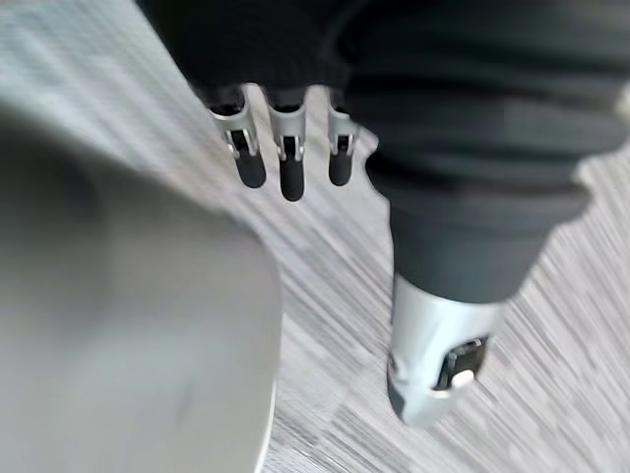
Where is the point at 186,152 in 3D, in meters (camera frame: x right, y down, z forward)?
(-0.242, -0.163, 0.533)

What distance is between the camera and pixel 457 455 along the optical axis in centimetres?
78.5

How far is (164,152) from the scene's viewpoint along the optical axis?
51.6cm

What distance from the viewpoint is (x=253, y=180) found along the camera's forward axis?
6.95 inches

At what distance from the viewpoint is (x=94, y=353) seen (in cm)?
10.8

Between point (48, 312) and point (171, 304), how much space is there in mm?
43

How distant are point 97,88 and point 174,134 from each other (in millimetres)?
124

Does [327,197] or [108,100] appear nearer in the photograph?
[108,100]

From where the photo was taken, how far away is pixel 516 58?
0.04 metres

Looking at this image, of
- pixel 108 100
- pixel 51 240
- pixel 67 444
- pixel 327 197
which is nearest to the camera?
pixel 67 444

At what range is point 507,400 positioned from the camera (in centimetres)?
91.1

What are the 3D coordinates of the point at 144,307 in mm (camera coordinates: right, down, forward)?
(-76, 27, 128)

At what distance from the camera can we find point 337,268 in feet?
2.17

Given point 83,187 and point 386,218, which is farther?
point 386,218

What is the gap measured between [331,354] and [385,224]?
0.33m

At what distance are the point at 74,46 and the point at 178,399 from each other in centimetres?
60.9

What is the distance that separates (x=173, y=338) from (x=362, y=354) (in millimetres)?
601

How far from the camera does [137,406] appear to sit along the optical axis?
0.11 metres

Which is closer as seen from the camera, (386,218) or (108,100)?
(108,100)

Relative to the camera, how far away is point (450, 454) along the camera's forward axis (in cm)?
77.3

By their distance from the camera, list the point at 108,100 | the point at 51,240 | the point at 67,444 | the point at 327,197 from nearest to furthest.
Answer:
the point at 67,444 < the point at 51,240 < the point at 108,100 < the point at 327,197

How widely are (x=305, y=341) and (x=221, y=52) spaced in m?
0.60

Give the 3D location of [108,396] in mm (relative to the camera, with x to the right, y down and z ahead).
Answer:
(-75, 54, 105)
